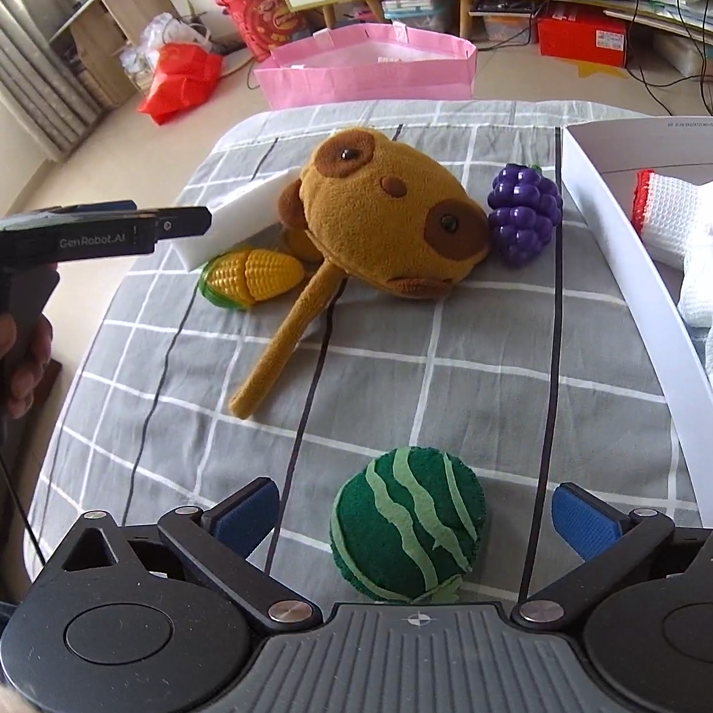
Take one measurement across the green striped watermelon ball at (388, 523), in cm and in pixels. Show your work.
True span ≈ 6.8 cm
Endpoints: (329, 522), (484, 527)
Span in pixels = sqrt((484 - 329)^2 + (527 - 522)^2) = 155 px
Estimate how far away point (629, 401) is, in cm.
20.2
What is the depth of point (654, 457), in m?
0.19
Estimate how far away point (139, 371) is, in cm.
28.8
